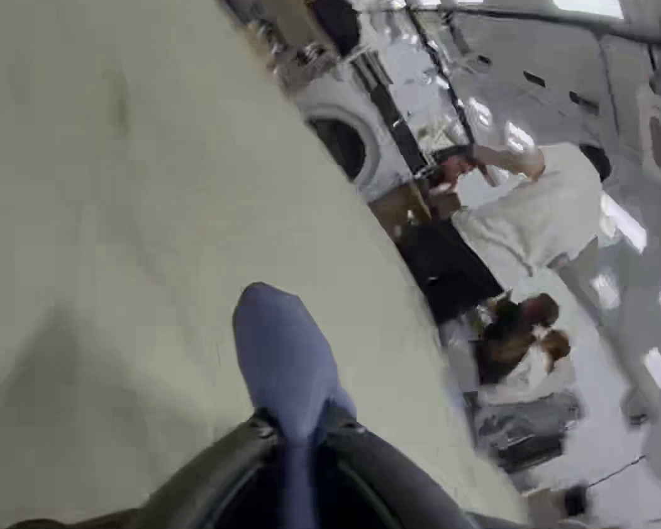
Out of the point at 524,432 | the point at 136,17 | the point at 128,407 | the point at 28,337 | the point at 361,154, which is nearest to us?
the point at 28,337

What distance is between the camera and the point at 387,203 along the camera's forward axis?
164.2cm

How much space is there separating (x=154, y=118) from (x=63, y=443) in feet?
1.079

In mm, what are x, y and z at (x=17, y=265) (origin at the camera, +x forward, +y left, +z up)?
(152, 177, -3)

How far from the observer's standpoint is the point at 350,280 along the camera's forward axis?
29.41 inches

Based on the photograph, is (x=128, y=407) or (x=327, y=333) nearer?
(x=128, y=407)

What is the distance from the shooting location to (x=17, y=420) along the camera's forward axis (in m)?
0.120

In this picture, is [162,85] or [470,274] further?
[470,274]

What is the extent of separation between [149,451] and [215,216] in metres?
0.259

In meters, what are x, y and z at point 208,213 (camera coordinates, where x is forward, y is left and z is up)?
(0.366, 0.131, 0.055)

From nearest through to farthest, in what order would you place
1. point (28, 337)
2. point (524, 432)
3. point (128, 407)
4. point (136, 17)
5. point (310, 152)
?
point (28, 337) → point (128, 407) → point (136, 17) → point (310, 152) → point (524, 432)

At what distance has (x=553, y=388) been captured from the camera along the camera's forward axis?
1913 millimetres

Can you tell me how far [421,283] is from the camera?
62.12 inches

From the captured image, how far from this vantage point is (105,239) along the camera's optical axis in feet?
0.732

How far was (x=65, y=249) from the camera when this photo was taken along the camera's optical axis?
0.188m

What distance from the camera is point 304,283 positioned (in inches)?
20.40

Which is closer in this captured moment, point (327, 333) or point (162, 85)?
point (162, 85)

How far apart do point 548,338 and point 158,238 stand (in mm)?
2398

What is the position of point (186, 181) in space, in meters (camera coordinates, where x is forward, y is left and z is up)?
(0.351, 0.152, 0.088)

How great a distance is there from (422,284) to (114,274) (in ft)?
4.894

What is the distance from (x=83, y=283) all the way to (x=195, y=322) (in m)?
0.103

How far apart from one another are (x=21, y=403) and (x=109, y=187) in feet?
0.584

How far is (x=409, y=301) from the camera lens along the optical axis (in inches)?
50.63
